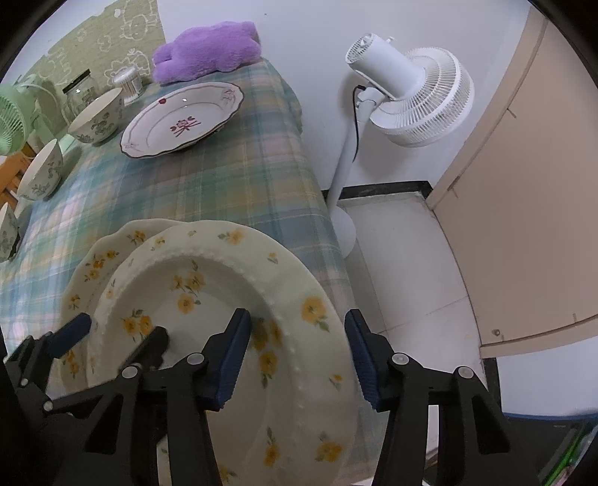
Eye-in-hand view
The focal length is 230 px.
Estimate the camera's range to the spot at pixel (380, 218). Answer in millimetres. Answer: 1061
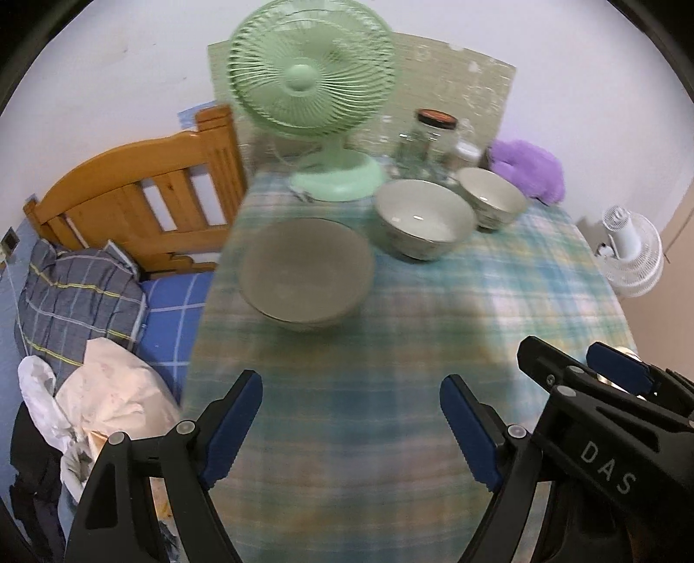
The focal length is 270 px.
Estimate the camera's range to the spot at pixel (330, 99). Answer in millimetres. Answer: 237
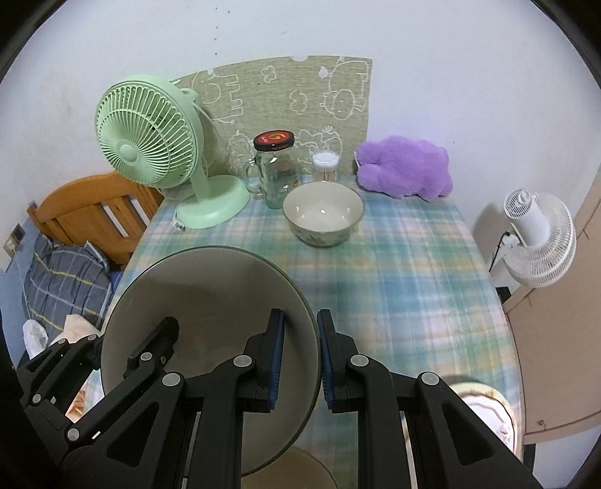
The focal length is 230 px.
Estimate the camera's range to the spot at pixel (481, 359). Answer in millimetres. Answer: 235
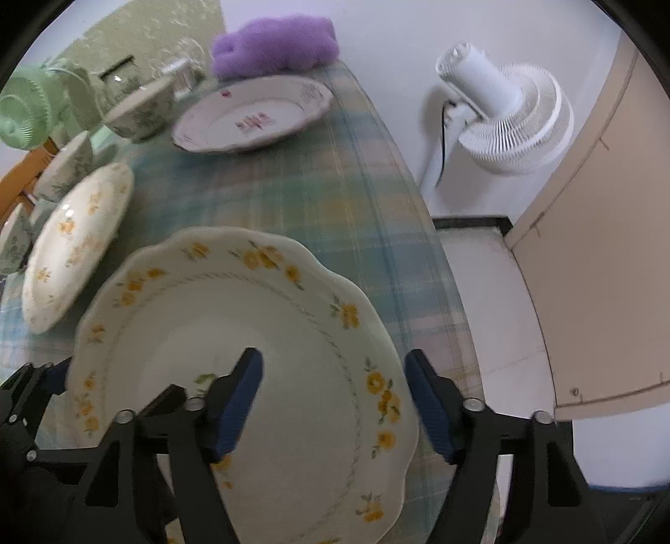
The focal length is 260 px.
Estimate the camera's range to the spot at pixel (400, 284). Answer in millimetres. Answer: 161
